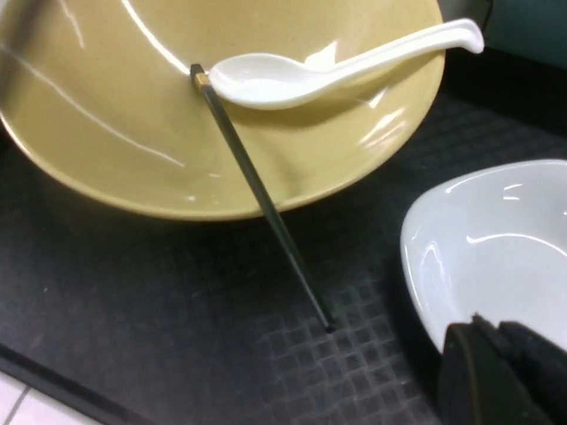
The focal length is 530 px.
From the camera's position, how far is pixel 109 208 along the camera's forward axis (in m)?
0.326

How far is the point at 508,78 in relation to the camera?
14.44 inches

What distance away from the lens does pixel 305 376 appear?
0.886 feet

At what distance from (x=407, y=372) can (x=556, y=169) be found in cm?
13.7

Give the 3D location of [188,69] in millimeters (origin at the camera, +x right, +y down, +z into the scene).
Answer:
(-57, -86, 326)

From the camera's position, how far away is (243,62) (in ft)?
1.035

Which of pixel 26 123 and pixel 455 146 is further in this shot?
pixel 455 146

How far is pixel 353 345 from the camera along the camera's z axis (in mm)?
278

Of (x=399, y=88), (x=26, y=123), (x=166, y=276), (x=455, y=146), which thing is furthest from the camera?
(x=455, y=146)

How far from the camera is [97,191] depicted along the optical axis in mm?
218

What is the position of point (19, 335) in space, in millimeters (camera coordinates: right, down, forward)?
(-140, 65, 285)

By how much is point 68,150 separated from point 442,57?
179 millimetres

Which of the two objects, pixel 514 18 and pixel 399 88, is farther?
pixel 514 18

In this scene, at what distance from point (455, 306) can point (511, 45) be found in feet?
0.644

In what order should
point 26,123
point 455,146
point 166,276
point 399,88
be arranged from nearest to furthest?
1. point 26,123
2. point 399,88
3. point 166,276
4. point 455,146

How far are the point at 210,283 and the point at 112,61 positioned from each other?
137 millimetres

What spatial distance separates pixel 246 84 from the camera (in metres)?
0.308

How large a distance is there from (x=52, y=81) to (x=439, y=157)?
22.7 cm

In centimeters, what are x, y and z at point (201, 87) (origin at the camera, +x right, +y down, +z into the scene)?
(-4.6, -7.1, 30.7)

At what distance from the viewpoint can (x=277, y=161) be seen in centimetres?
28.7

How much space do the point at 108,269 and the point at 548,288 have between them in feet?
0.795

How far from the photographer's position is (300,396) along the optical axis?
26.5cm

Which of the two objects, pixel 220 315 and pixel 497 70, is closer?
pixel 220 315
